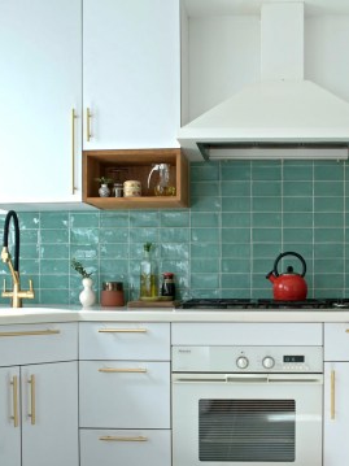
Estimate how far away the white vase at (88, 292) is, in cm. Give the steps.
Edge pixels: (85, 277), (88, 308)
True span ≈ 15.3 cm
Span in the image = √((88 − 85)² + (308 − 277)²) = 31 px
Focal length ≈ 530 px
Distance = focal length × true span ÷ span in the image = 530 × 15.3 ÷ 31 = 261.6 cm
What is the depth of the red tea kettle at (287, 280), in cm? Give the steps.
Edge pixels: (286, 251), (286, 302)
True span ≈ 25.4 cm
Span in the image = 302 − 251 = 51 px
Distance = focal length × true span ÷ span in the image = 530 × 25.4 ÷ 51 = 264.0 cm
